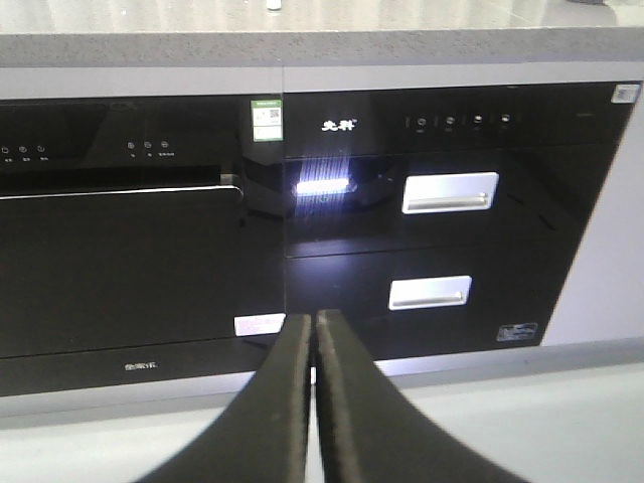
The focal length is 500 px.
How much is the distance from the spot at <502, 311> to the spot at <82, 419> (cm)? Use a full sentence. Measured in 3D, the distance from the spot at <502, 311> to the spot at <82, 419> is 96 cm.
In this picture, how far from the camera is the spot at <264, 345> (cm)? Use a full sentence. The camera is separated from the spot at <264, 345> by 104 cm.
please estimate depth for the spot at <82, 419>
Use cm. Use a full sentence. The spot at <82, 419> sits 112 cm from the camera.
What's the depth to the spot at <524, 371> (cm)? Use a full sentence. In this image, the depth of the spot at <524, 371> is roughly 123 cm.
